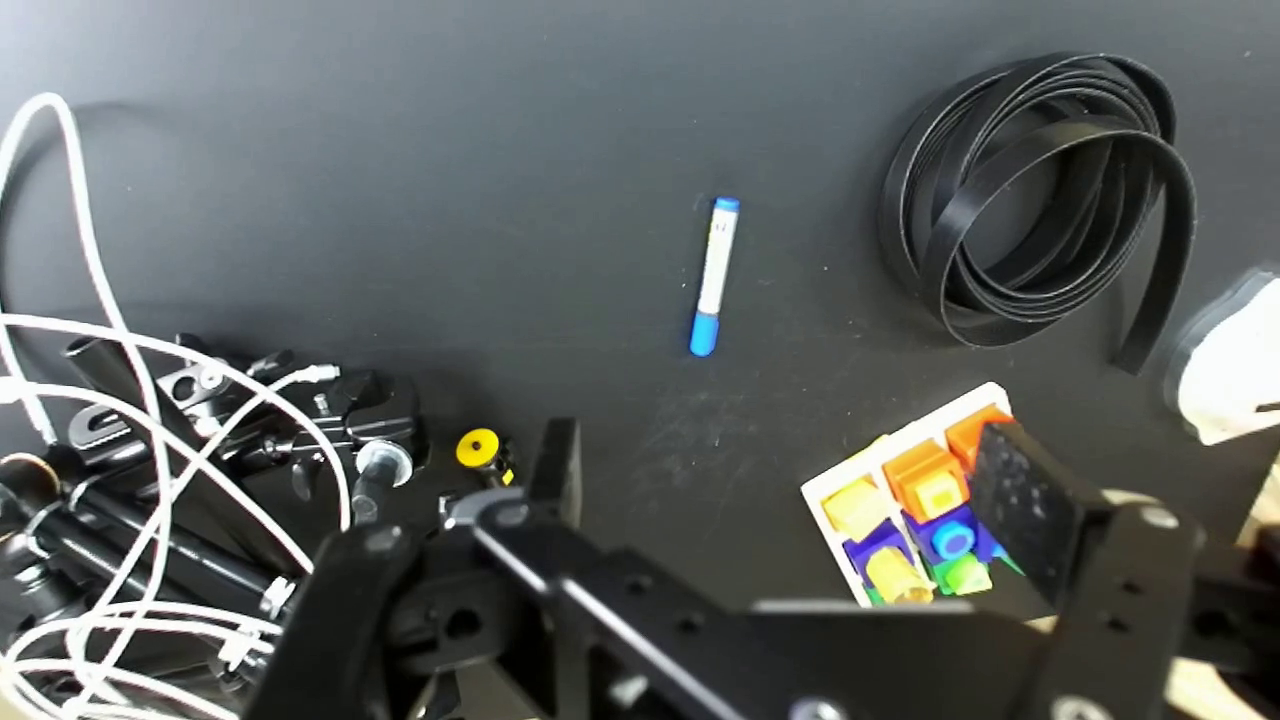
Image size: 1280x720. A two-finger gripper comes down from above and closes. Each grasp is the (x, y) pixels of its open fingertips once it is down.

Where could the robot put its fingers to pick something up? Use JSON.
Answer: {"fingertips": [[688, 277], [731, 279]]}

